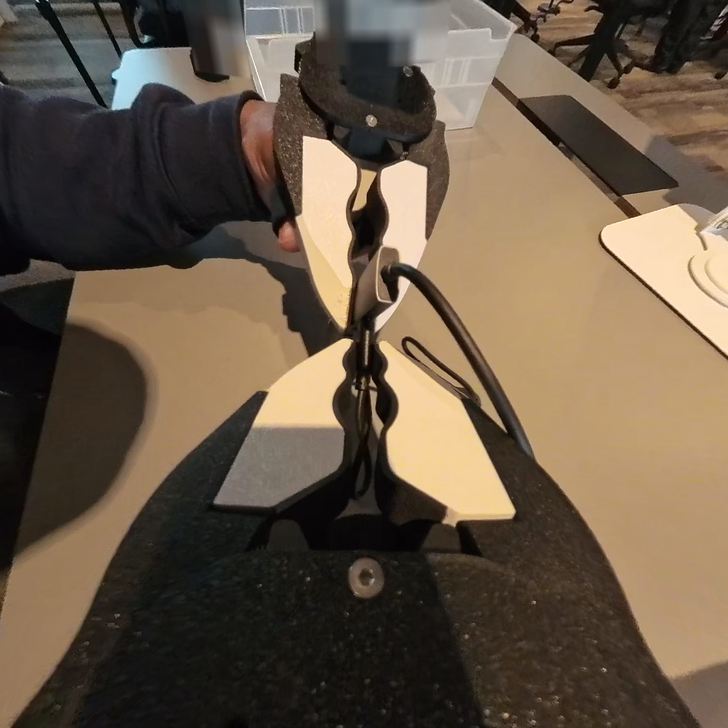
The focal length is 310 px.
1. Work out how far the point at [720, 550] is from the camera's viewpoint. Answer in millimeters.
Approximately 194 mm
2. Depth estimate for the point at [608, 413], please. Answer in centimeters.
Approximately 24 cm
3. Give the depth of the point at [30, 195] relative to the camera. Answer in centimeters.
Approximately 22 cm
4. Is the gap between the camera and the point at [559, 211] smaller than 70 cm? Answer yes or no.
Yes
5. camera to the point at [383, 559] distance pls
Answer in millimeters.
Approximately 52 mm
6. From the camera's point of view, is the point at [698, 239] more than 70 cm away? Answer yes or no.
No
